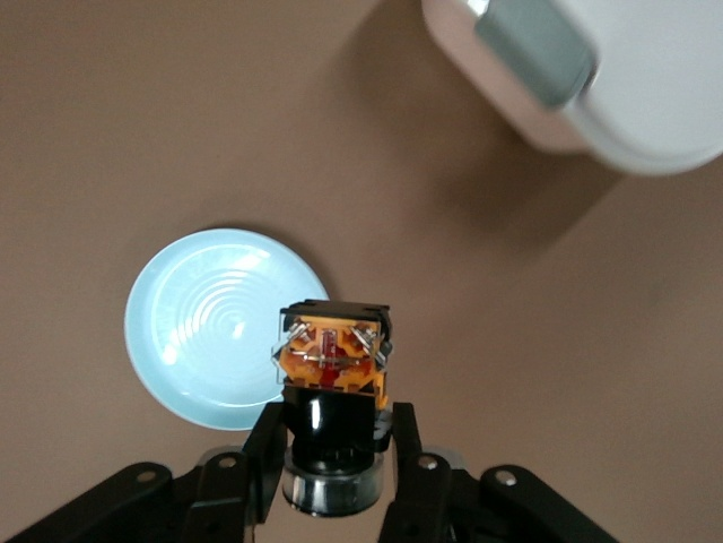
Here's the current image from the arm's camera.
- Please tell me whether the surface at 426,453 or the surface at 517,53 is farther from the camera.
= surface at 517,53
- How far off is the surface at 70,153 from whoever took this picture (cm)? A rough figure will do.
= 37
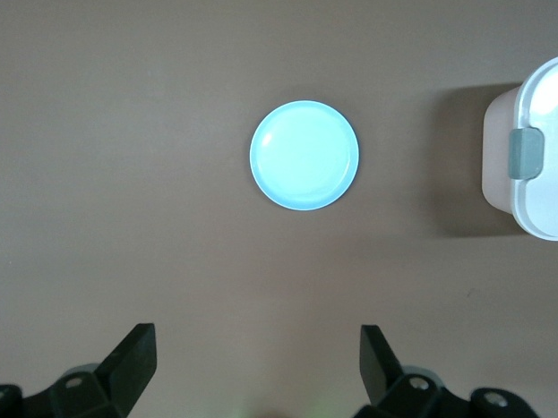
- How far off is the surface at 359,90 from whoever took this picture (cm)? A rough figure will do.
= 59
